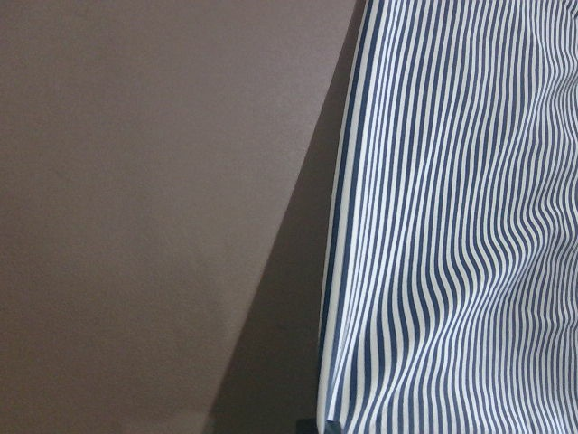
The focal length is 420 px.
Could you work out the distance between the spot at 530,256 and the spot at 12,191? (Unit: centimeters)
About 28.3 cm
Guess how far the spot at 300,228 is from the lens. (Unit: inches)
About 7.9 in
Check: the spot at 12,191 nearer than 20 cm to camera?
Yes
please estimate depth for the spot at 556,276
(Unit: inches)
About 11.0 in
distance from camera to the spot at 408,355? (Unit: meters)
About 0.222 m
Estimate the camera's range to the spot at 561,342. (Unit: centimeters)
About 27.5 cm
